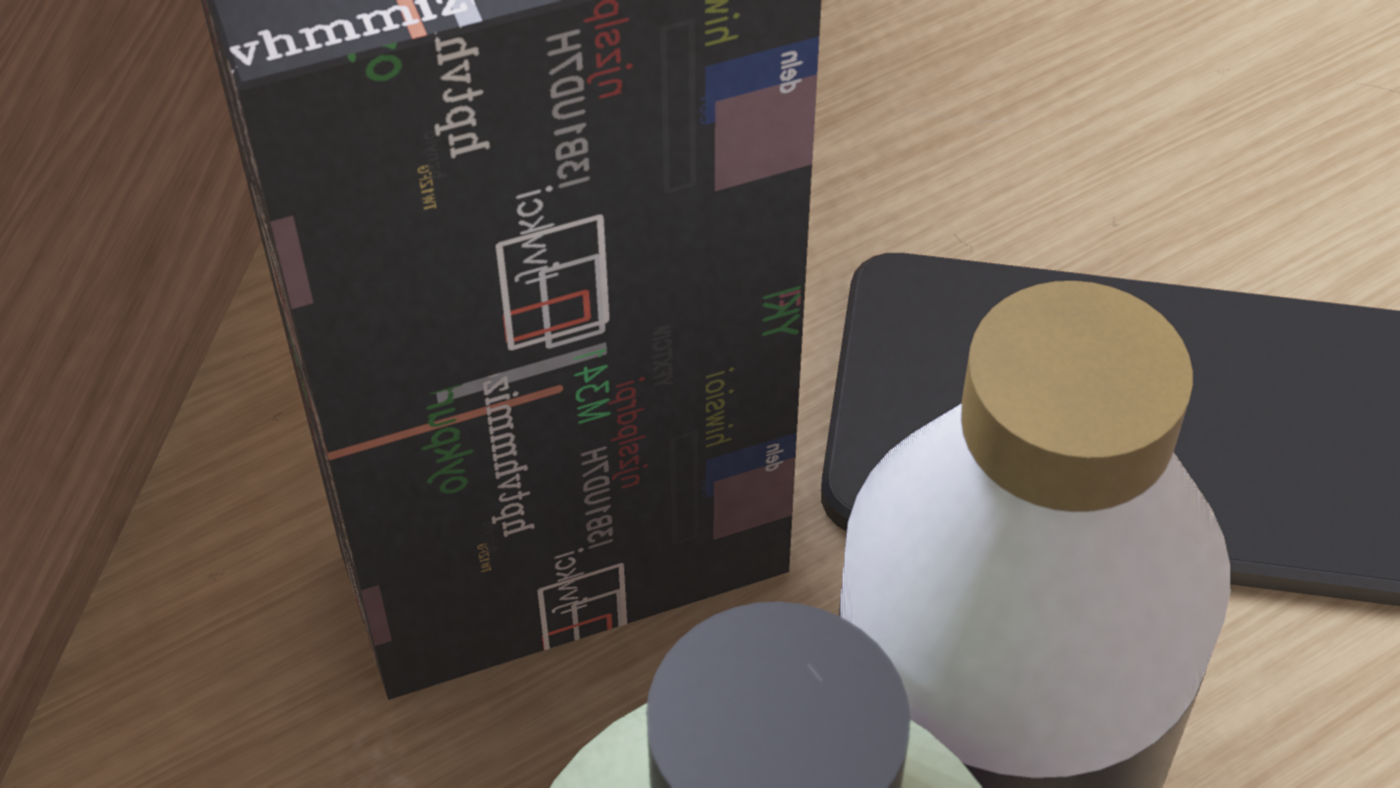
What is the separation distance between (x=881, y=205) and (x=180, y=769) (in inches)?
8.26

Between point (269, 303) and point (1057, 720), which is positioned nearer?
point (1057, 720)

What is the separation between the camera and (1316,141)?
53.1cm

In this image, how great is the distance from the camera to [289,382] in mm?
488

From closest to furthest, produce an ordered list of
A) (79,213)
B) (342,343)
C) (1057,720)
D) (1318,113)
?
(1057,720), (342,343), (79,213), (1318,113)

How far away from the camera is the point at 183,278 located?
48.5cm

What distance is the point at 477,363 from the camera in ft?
1.195

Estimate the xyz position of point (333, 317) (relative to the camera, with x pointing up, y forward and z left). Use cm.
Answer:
(1.2, 34.2, 5.8)

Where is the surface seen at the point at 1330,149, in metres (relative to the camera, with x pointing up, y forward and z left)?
(0.060, 0.530, -0.155)

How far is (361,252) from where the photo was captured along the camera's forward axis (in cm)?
33.3

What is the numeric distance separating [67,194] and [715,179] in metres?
0.213

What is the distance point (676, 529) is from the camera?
42.7 centimetres

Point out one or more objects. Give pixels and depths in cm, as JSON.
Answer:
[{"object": "bottle", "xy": [1048, 550], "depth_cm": 30.0}]

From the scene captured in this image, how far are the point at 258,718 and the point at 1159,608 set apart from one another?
204 mm

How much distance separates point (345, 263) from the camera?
13.13 inches

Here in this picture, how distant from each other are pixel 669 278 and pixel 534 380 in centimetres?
3.0

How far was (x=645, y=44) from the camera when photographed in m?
0.320

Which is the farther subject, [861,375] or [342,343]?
[861,375]
